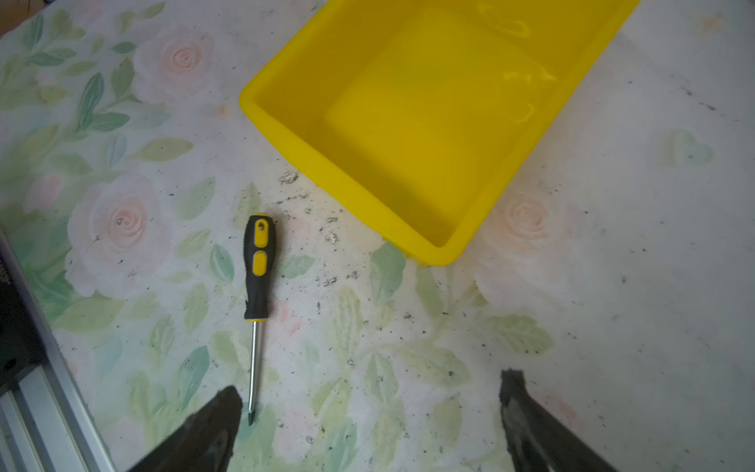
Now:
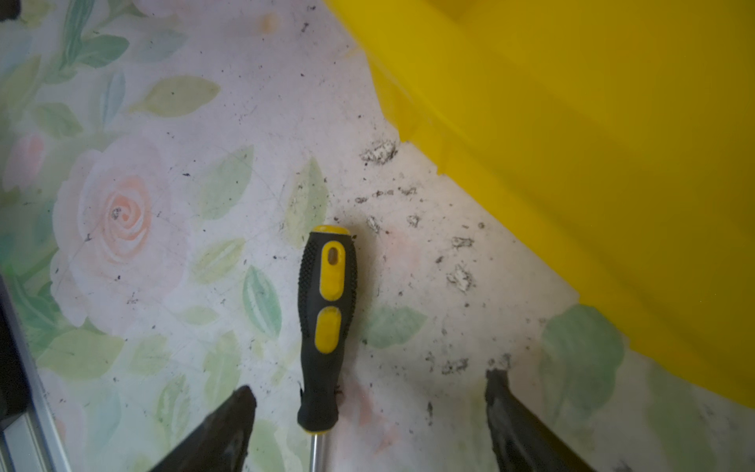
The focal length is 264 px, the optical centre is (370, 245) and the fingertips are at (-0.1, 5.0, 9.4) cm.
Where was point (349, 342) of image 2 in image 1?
[274, 277]
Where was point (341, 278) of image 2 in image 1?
[266, 236]
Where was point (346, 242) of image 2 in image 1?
[269, 220]
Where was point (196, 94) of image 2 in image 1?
[178, 148]
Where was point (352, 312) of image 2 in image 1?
[274, 257]
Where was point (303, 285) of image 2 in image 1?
[246, 243]
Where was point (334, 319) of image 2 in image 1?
[263, 257]
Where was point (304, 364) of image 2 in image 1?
[247, 285]
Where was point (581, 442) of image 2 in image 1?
[389, 307]
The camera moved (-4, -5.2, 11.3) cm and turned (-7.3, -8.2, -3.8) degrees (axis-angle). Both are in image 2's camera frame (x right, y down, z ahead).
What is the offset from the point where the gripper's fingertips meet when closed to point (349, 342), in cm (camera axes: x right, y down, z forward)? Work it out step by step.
Same point in image 1: (274, 277)
Lens distortion: small
Without the rotation = (274, 277) rotated by (7.3, 8.2, 3.8) degrees = (315, 238)
Disparity in y = 238 - 342 = -104 px
Pixels from centre = 238 - 245 = -7 px
Depth = (focal length * move down - pixels from centre * move ahead) / disparity = (264 * (-5.2) - (-7) * 11.3) / (-104) = (-1372.8 - (-79.1)) / (-104) = -1293.7 / (-104) = 12.4 cm
Right of the camera: about -1.0 cm
Down from the camera: about 4.2 cm
Offset = (right, down, depth) - fingertips = (-1.0, 4.2, 12.4) - (-0.1, 5.0, 9.4) = (-0.9, -0.8, 3.0) cm
Between the fingers? no
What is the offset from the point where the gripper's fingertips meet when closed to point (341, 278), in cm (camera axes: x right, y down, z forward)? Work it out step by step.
Same point in image 1: (266, 236)
Lens distortion: small
Without the rotation = (266, 236) rotated by (7.3, 8.2, 3.8) degrees = (308, 198)
Disparity in y = 198 - 278 = -80 px
Pixels from centre = 198 - 245 = -47 px
Depth = (focal length * move down - pixels from centre * move ahead) / disparity = (264 * (-5.2) - (-47) * 11.3) / (-80) = (-1372.8 - (-531.1)) / (-80) = -841.7 / (-80) = 10.5 cm
Right of the camera = (x - centre x) * depth / focal length = (341 - 370) * 10.5 / 264 = -1.2 cm
Down from the camera = (y - centre y) * depth / focal length = (278 - 245) * 10.5 / 264 = 1.3 cm
Offset = (right, down, depth) - fingertips = (-1.2, 1.3, 10.5) - (-0.1, 5.0, 9.4) = (-1.1, -3.7, 1.1) cm
Between the fingers? no
